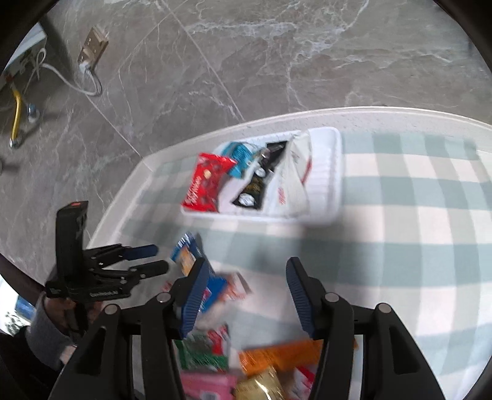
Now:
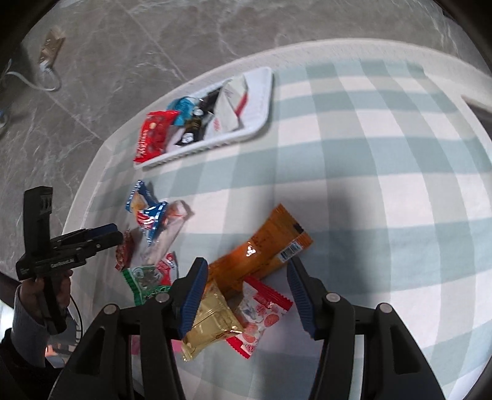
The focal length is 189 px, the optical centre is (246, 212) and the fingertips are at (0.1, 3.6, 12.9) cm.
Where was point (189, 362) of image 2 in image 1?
out of view
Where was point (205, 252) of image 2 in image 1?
[260, 333]
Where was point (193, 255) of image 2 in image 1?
[248, 334]
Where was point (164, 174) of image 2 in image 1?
[216, 231]
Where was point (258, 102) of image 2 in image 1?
[324, 172]
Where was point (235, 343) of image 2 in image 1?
out of view
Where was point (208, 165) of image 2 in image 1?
[269, 240]
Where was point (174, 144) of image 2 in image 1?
[231, 202]
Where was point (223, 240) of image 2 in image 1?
[280, 326]
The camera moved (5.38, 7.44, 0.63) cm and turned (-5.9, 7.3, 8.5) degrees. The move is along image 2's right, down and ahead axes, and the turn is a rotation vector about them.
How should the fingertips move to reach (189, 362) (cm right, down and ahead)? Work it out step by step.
Same point in image 1: out of view, so can't triangulate
Estimated depth ≈ 14.3 cm
Right of the camera ≈ -5.9 cm
Down from the camera ≈ 15.5 cm
Offset = (right, down, depth) − fingertips = (-5.9, 15.5, 14.3) − (0.1, 3.6, 12.9) = (-6.0, 11.9, 1.4) cm
Is that point where the fingertips would close? no
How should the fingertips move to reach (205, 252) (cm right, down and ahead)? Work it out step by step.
Same point in image 1: (260, 333)
Lens distortion: too large to triangulate
Estimated depth ≈ 19.2 cm
Right of the camera ≈ -4.3 cm
Down from the camera ≈ 4.2 cm
Offset = (right, down, depth) − fingertips = (-4.3, 4.2, 19.2) − (0.1, 3.6, 12.9) = (-4.4, 0.6, 6.3) cm
Is that point where the fingertips would close? no
